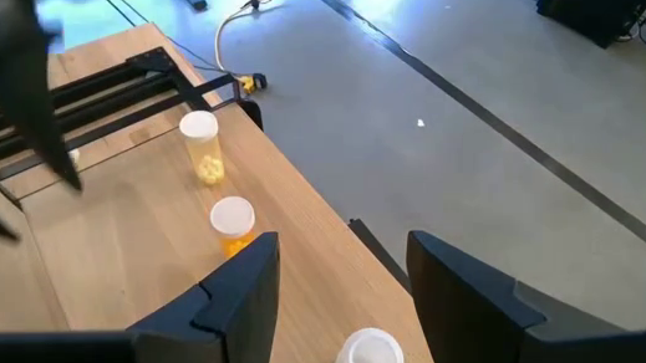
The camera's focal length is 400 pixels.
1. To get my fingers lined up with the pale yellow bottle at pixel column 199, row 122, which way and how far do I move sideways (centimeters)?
Left by 9.2 cm
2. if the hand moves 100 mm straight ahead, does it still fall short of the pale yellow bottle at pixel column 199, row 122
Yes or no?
Yes
